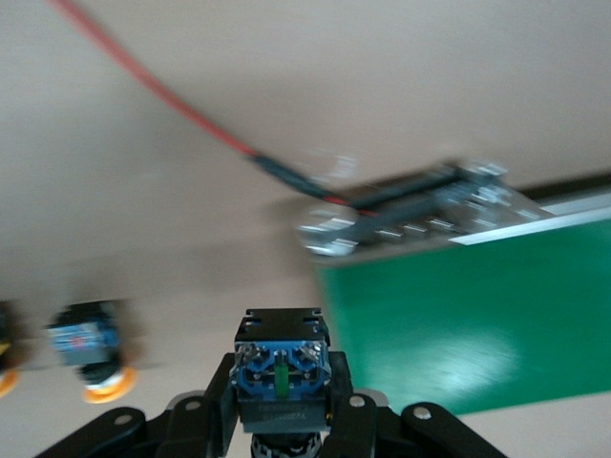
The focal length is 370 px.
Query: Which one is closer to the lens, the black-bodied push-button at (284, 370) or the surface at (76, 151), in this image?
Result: The black-bodied push-button at (284, 370)
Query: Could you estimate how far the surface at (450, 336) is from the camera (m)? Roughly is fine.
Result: Roughly 0.24 m
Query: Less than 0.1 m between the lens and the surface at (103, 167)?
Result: No
